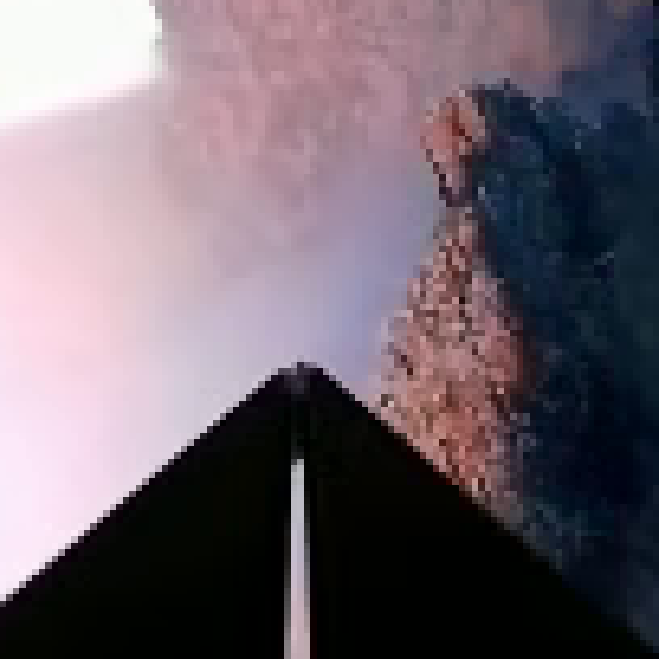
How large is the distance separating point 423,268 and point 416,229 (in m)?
0.016

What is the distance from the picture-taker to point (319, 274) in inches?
22.55

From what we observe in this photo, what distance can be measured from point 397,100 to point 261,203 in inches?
3.11

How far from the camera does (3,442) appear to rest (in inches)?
19.90

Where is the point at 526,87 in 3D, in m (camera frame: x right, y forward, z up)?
(0.081, 0.633, 0.099)

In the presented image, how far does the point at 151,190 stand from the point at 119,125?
0.026 meters

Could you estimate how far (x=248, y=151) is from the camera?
574 millimetres

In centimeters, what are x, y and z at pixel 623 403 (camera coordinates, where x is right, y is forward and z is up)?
(11.5, 62.1, -2.9)

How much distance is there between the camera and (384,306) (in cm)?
58.0

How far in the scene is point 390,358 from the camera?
0.577 m

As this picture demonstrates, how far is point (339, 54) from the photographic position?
604 millimetres

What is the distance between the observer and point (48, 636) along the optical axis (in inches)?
2.84

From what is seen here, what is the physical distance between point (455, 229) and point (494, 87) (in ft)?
0.218

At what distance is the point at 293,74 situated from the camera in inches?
23.20

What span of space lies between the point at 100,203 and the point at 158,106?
0.046 m

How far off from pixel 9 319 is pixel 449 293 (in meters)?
0.171

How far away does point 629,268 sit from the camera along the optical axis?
635 mm

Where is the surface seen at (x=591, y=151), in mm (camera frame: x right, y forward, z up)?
(107, 639, 73)
